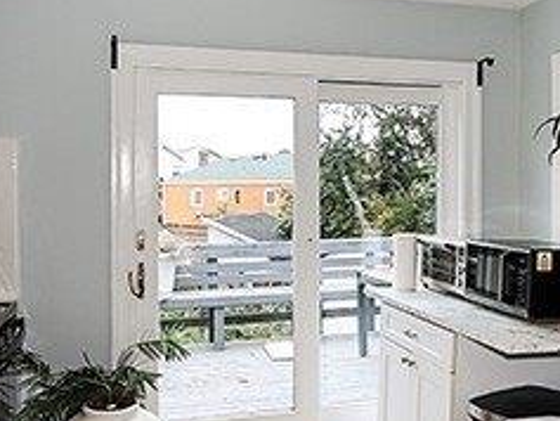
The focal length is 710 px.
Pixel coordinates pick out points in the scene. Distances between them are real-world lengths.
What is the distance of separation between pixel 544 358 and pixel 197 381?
5.75 ft

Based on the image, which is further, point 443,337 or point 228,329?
point 228,329

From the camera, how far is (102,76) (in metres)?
3.37

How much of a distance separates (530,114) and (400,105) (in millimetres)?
707

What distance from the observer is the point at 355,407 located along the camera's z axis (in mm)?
3770

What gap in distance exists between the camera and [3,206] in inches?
130

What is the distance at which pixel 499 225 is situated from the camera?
12.5 ft

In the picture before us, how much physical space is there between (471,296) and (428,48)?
1407 millimetres

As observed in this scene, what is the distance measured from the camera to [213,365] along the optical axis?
141 inches

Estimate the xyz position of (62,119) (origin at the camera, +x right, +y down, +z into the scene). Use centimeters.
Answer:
(-99, -42, 335)

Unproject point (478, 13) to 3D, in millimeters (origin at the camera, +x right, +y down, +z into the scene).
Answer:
(1096, -1082, 3802)

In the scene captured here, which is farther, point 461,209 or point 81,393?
point 461,209

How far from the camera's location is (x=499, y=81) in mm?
3824

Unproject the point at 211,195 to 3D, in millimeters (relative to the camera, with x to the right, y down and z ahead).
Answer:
(-329, -77, 3540)

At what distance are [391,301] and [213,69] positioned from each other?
140 centimetres

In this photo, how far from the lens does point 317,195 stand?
3.65 metres

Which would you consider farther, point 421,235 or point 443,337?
point 421,235

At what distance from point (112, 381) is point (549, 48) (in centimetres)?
267

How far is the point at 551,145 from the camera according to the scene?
3.56 meters

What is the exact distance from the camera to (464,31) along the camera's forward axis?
3.79 metres

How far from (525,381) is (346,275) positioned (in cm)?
127
